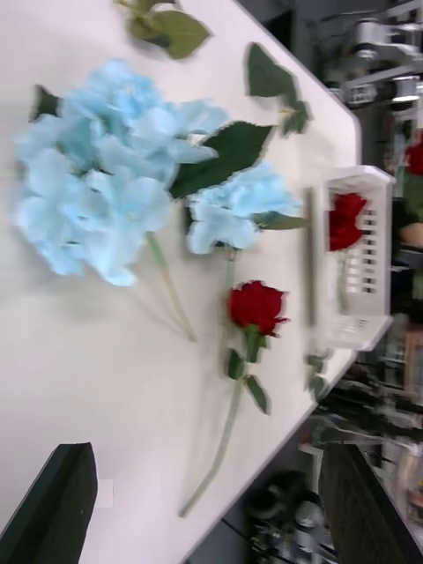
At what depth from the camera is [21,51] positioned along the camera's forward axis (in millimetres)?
249

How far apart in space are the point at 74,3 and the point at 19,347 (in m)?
0.28

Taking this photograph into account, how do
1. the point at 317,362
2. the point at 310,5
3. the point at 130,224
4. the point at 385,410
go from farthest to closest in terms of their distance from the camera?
the point at 310,5
the point at 385,410
the point at 317,362
the point at 130,224

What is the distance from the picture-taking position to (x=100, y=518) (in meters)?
0.32

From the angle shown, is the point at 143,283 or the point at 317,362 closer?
the point at 143,283

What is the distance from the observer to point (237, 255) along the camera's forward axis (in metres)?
0.50

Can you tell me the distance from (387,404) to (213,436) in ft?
2.85

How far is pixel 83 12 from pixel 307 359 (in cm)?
68.7

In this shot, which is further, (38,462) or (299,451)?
(299,451)

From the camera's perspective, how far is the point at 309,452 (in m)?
2.66

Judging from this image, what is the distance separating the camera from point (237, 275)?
19.81 inches

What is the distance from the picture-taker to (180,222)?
0.40 metres

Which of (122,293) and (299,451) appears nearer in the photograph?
(122,293)

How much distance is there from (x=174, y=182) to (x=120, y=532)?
0.34 metres

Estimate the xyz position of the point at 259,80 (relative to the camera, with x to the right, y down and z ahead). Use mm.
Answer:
(74, -300, 509)

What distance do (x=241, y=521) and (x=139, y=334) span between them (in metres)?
2.12

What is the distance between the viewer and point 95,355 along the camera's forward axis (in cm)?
31.1

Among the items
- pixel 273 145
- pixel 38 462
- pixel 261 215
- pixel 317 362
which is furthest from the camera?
pixel 317 362

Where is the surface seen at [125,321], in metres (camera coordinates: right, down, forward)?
(-0.082, 0.038, 0.338)

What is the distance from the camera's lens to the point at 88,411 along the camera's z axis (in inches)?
12.12

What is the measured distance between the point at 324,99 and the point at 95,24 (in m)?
0.62

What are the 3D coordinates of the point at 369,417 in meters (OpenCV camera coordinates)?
(0.491, 0.416, 1.053)

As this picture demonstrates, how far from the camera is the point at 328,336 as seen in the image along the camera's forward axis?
0.73 meters
